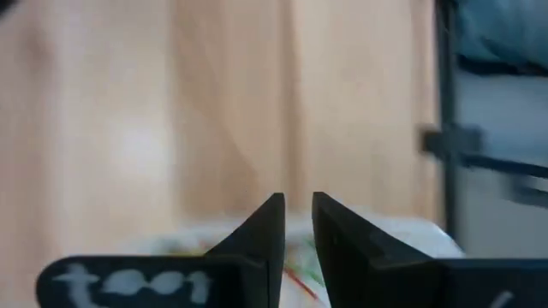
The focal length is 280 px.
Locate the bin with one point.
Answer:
(403,235)

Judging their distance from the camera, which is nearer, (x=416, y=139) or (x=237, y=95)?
(x=237, y=95)

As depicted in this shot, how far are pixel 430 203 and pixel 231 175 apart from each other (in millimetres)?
181

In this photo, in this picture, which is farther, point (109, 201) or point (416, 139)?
point (416, 139)

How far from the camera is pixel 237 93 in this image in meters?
0.227

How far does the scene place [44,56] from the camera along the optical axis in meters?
0.207

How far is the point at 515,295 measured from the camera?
38mm

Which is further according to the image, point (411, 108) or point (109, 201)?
point (411, 108)

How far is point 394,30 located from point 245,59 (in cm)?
13.6

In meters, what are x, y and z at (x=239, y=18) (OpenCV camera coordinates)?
(-0.030, -0.113, 0.227)

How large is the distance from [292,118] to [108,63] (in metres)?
0.151

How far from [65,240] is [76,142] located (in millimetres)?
76

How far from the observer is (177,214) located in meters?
0.221

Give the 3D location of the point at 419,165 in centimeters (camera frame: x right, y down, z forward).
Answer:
(13.0, 0.8, 24.9)

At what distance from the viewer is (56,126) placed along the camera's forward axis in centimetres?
20.8

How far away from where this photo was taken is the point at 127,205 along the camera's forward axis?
21.5cm

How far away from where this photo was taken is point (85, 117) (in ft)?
0.693

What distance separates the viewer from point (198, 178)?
22.3 centimetres
